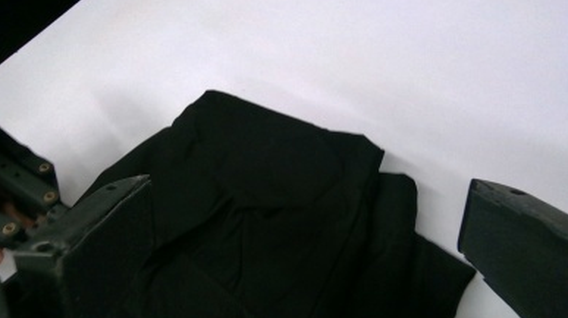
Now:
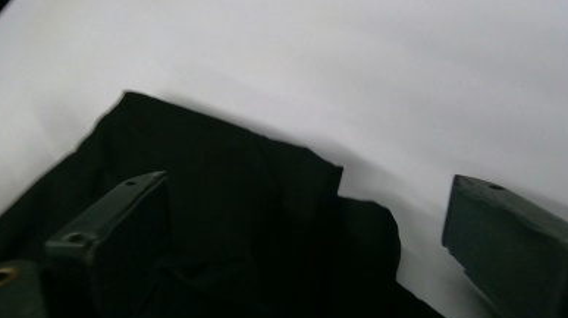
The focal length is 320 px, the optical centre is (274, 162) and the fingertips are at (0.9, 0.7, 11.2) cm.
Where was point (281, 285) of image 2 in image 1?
[331, 227]
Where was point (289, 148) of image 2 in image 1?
[347, 137]
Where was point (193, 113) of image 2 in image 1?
[265, 109]
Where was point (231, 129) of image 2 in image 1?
[297, 123]
